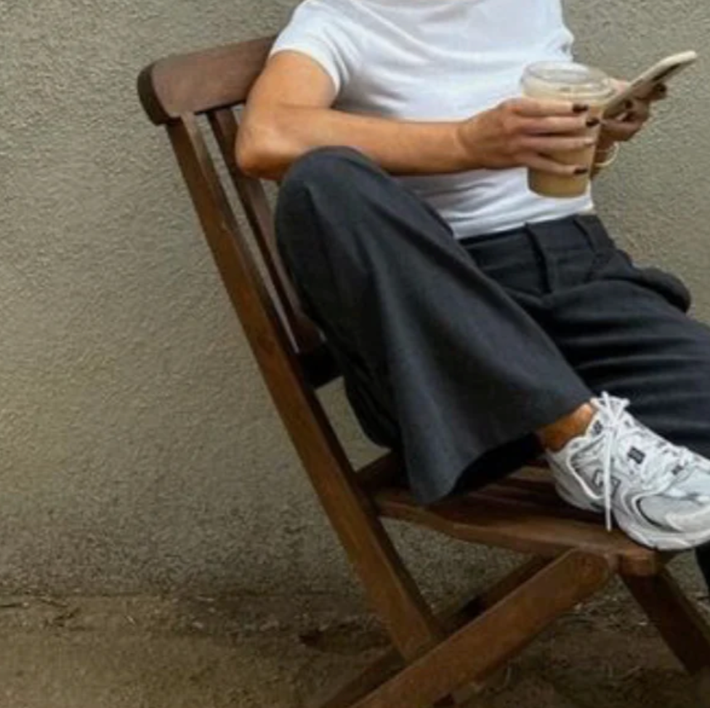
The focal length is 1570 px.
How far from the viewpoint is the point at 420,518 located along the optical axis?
2134 mm

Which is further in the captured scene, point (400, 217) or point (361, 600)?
point (361, 600)

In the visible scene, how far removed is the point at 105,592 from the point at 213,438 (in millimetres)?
381

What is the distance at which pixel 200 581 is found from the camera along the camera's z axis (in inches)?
118

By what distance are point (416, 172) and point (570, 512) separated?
503mm

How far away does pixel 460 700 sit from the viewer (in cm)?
220

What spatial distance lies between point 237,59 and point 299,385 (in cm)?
49

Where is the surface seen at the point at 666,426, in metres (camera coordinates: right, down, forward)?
(0.41, 0.10, 2.04)

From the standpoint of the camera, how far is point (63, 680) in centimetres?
282

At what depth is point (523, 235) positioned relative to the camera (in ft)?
7.36

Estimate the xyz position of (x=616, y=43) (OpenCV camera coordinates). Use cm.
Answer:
(44, -52, 261)

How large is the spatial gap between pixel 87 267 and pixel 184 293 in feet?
0.58

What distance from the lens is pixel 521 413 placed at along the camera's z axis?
193 centimetres

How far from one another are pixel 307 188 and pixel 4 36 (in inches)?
39.2

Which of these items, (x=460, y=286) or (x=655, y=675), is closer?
(x=460, y=286)

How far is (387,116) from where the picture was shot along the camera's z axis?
223 cm

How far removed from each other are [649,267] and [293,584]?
3.04 ft

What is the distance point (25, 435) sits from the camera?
9.54ft

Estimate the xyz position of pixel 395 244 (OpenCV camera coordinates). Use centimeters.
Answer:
(5, -13, 190)

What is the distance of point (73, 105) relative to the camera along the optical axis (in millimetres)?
2693

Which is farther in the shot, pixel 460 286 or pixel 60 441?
pixel 60 441
